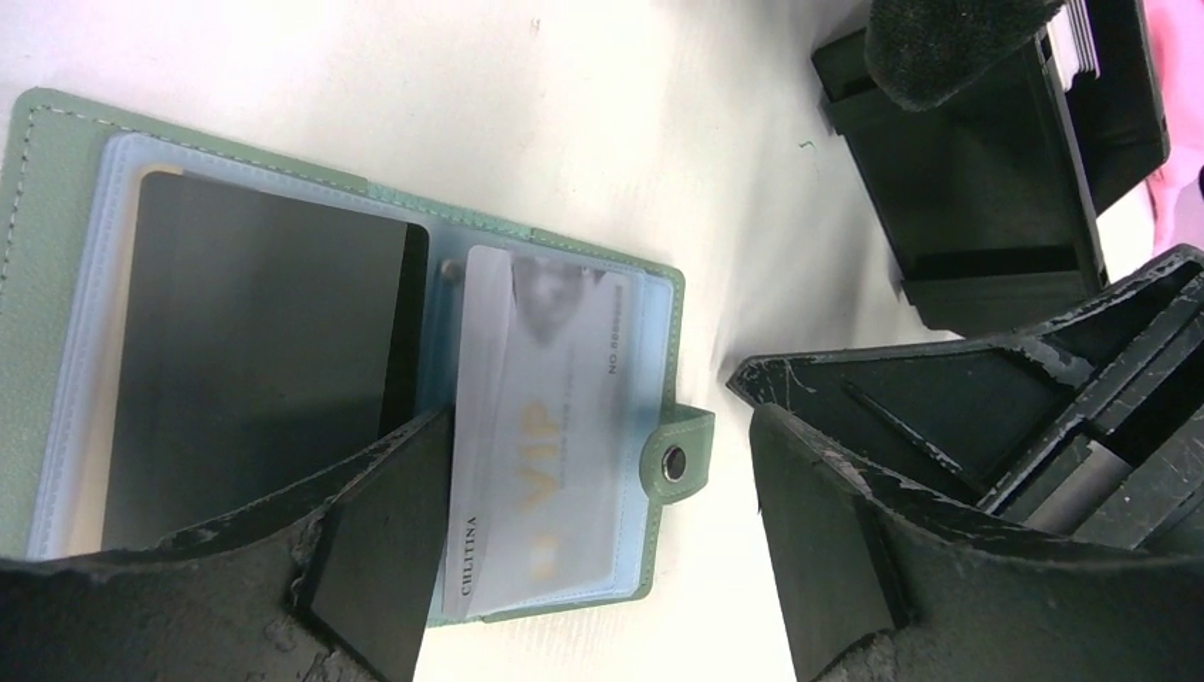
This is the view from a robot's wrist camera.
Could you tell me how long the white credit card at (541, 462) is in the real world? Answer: About 8.7 cm
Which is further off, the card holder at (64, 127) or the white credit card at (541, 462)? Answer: The white credit card
